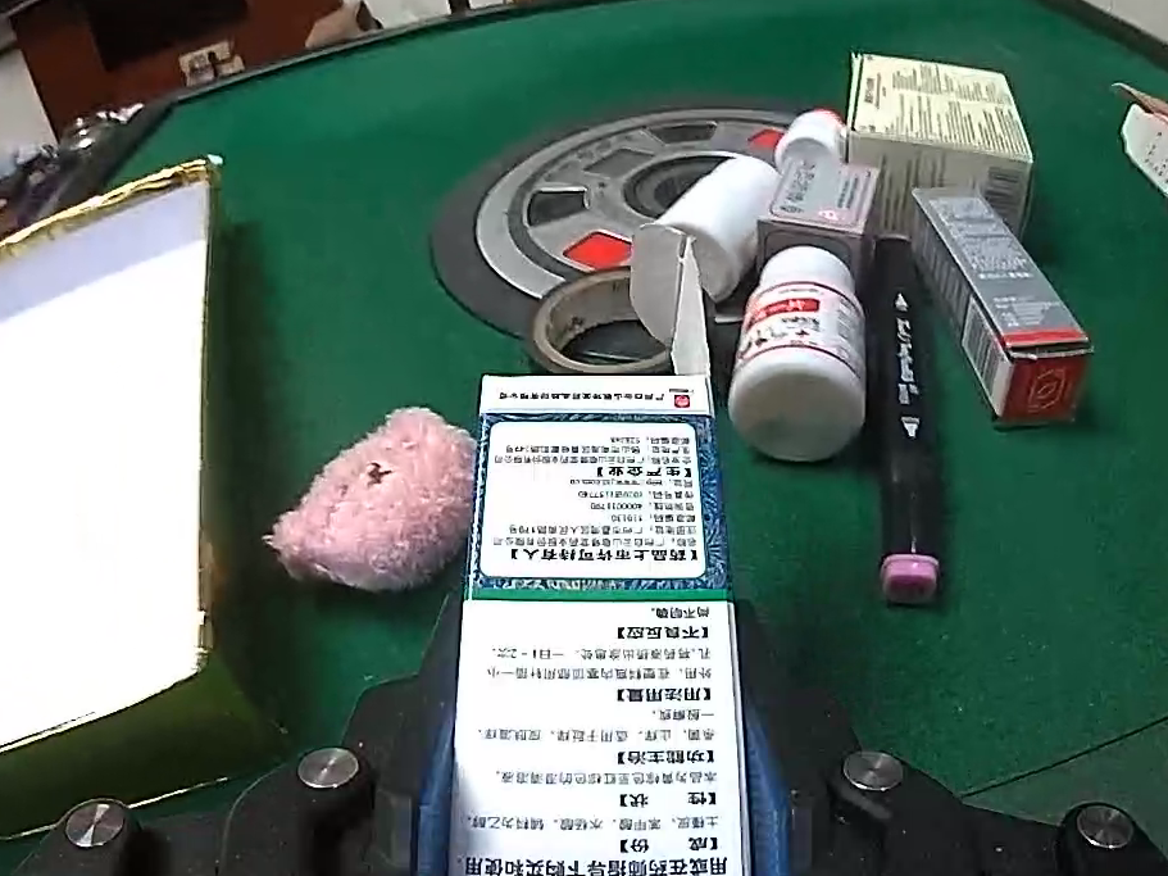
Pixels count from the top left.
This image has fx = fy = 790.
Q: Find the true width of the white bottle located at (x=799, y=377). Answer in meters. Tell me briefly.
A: The breadth of the white bottle located at (x=799, y=377) is about 0.032m.
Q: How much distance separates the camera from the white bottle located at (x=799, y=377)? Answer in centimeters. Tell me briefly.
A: The white bottle located at (x=799, y=377) sits 18.8cm from the camera.
